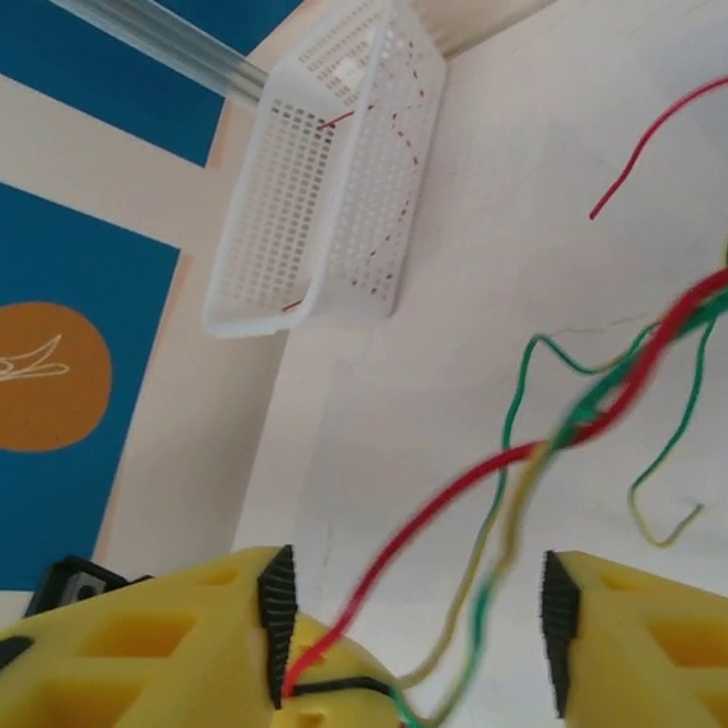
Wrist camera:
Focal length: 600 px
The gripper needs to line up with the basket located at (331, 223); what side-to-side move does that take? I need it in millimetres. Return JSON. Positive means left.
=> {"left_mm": 68}
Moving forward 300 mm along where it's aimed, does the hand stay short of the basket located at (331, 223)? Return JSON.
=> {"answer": true}
